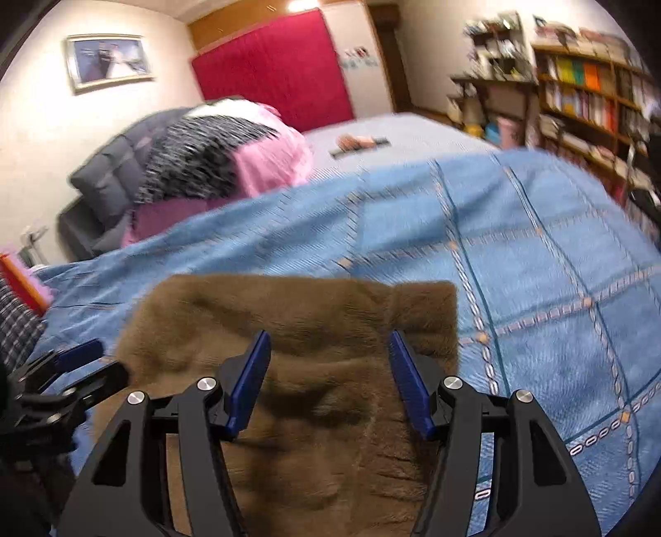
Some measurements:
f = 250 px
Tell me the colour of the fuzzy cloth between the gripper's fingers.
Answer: The fuzzy cloth is brown.
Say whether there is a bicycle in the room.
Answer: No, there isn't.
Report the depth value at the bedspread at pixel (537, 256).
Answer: around 21.0 centimetres
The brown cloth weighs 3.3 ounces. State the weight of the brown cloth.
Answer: 3.3 ounces
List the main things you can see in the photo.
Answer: There are black grippers with blue tips, a fuzzy cloth, a patterned bedspread, a pile of fabric, a framed picture and a bookcase.
